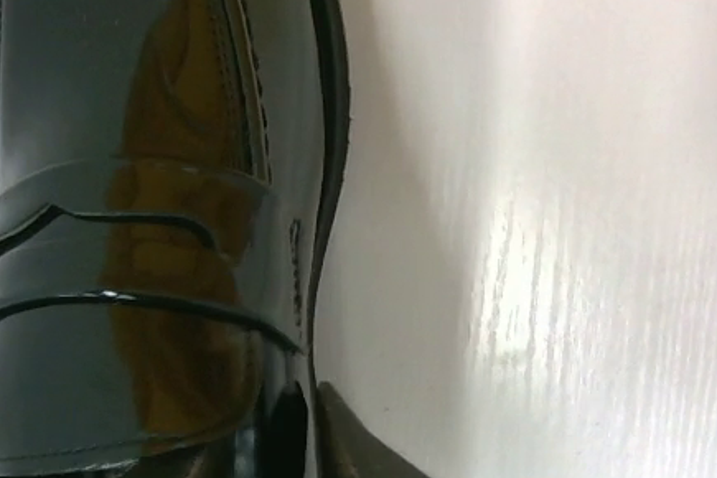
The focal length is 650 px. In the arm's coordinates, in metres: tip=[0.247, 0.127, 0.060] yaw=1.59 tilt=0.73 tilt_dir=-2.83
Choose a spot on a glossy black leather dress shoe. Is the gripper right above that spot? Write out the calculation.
Glossy black leather dress shoe: pixel (164, 61)
Going straight down, the gripper lands at: (314, 347)
Gap right in the image ≈ -0.017 m
Gap up in the image ≈ 0.071 m
Image right, in the arm's axes = (cos(yaw), sin(yaw)) = (cos(1.59), sin(1.59)) = (-0.019, 1.000)
Image up, in the arm's axes = (-sin(yaw), cos(yaw)) = (-1.000, -0.019)
Move = gap right × image right + gap up × image up = -0.017 × (-0.019, 1.000) + 0.071 × (-1.000, -0.019) = (-0.071, -0.018) m
Goal = tip + move = (0.247, 0.127) + (-0.071, -0.018) = (0.176, 0.109) m
Distance to move = √((-0.071)² + (-0.018)²) = 0.073 m
Lined up (within 0.02 m)? 0.073 ≥ 0.02, so no
